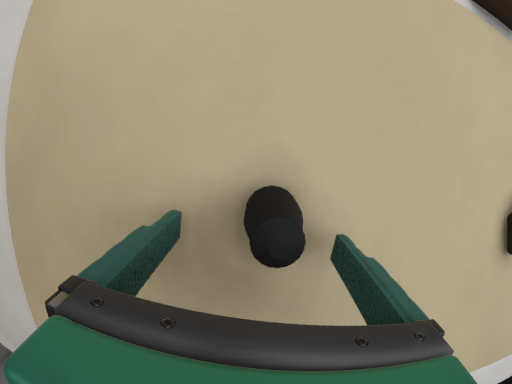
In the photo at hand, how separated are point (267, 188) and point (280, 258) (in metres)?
0.079

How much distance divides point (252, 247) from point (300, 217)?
0.046 metres

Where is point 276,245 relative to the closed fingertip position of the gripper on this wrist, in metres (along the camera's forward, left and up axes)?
(-0.058, -0.010, 0.005)

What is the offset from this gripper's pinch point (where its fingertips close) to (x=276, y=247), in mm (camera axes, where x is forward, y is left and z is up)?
(-58, -10, 4)

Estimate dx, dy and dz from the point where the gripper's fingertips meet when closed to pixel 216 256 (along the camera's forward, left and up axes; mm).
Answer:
(35, 40, -26)

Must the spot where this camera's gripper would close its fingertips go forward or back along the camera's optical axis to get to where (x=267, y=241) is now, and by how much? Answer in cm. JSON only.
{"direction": "back", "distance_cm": 5.6}

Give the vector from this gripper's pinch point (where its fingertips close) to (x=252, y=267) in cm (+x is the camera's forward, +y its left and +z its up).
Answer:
(3.7, 0.5, -3.7)

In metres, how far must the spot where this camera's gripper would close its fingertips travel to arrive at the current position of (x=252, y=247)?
0.049

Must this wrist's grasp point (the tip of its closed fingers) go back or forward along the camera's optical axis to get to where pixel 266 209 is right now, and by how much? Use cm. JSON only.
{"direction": "back", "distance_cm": 3.4}

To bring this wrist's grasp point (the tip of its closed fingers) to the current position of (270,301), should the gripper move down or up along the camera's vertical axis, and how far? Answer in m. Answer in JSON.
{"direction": "down", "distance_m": 0.079}

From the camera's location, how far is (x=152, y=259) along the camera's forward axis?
141mm

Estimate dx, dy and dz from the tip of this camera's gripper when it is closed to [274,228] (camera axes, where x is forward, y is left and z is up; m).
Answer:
(-0.055, -0.009, 0.015)

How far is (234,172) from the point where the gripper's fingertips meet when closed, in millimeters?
61

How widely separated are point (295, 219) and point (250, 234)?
3.1cm

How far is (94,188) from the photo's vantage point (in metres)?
0.227

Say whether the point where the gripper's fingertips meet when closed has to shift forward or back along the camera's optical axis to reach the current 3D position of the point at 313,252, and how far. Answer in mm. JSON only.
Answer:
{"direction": "forward", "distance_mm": 34}

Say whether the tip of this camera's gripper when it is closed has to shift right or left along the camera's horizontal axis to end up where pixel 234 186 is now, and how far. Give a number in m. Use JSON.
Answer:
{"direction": "left", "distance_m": 0.021}

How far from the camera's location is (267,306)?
252mm

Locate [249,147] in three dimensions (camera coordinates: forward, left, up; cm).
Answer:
(21.9, 0.6, 3.9)

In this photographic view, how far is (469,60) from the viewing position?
0.194 meters
